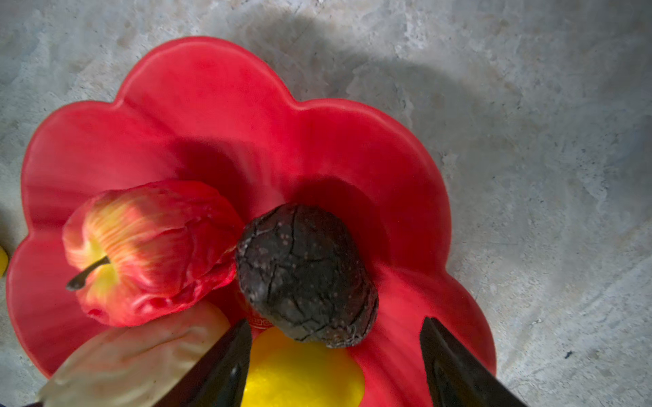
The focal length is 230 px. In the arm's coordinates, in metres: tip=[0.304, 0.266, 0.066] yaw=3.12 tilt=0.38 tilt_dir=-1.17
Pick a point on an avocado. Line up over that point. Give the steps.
Avocado: pixel (303, 275)
Spot straight below the gripper: (333, 325)
Gap right in the image ≈ -0.012 m
Gap up in the image ≈ 0.021 m
Image right, in the arm's axes = (cos(yaw), sin(yaw)) = (cos(3.12), sin(3.12)) = (-1.000, 0.022)
Image up, in the arm's axes = (-sin(yaw), cos(yaw)) = (-0.022, -1.000)
Move = gap right × image right + gap up × image up = -0.012 × (-1.000, 0.022) + 0.021 × (-0.022, -1.000) = (0.012, -0.021) m
Target = tip + move = (0.304, 0.266) + (0.012, -0.021) = (0.316, 0.245) m
Distance to move = √(0.012² + (-0.021)²) = 0.024 m
Lined up before moving (within 0.02 m)? 0.024 ≥ 0.02, so no
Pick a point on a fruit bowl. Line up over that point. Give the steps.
Fruit bowl: pixel (211, 88)
Spot straight below the gripper: (333, 325)
Gap right in the image ≈ -0.056 m
Gap up in the image ≈ 0.096 m
Image right, in the arm's axes = (cos(yaw), sin(yaw)) = (cos(3.12), sin(3.12)) = (-1.000, 0.022)
Image up, in the arm's axes = (-sin(yaw), cos(yaw)) = (-0.022, -1.000)
Move = gap right × image right + gap up × image up = -0.056 × (-1.000, 0.022) + 0.096 × (-0.022, -1.000) = (0.054, -0.097) m
Target = tip + move = (0.304, 0.266) + (0.054, -0.097) = (0.358, 0.169) m
Distance to move = √(0.054² + (-0.097)²) = 0.111 m
Lined up before moving (within 0.02 m)? 0.111 ≥ 0.02, so no
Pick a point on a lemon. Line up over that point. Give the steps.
Lemon: pixel (303, 373)
Spot straight below the gripper: (333, 325)
Gap right in the image ≈ -0.015 m
Gap up in the image ≈ -0.029 m
Image right, in the arm's axes = (cos(yaw), sin(yaw)) = (cos(3.12), sin(3.12)) = (-1.000, 0.022)
Image up, in the arm's axes = (-sin(yaw), cos(yaw)) = (-0.022, -1.000)
Move = gap right × image right + gap up × image up = -0.015 × (-1.000, 0.022) + (-0.029) × (-0.022, -1.000) = (0.016, 0.029) m
Target = tip + move = (0.304, 0.266) + (0.016, 0.029) = (0.320, 0.295) m
Distance to move = √(0.016² + 0.029²) = 0.033 m
Lined up before moving (within 0.02 m)? 0.033 ≥ 0.02, so no
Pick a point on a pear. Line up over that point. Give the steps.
Pear: pixel (134, 355)
Spot straight below the gripper: (333, 325)
Gap right in the image ≈ -0.091 m
Gap up in the image ≈ -0.017 m
Image right, in the arm's axes = (cos(yaw), sin(yaw)) = (cos(3.12), sin(3.12)) = (-1.000, 0.022)
Image up, in the arm's axes = (-sin(yaw), cos(yaw)) = (-0.022, -1.000)
Move = gap right × image right + gap up × image up = -0.091 × (-1.000, 0.022) + (-0.017) × (-0.022, -1.000) = (0.091, 0.015) m
Target = tip + move = (0.304, 0.266) + (0.091, 0.015) = (0.395, 0.281) m
Distance to move = √(0.091² + 0.015²) = 0.092 m
Lined up before moving (within 0.02 m)? 0.092 ≥ 0.02, so no
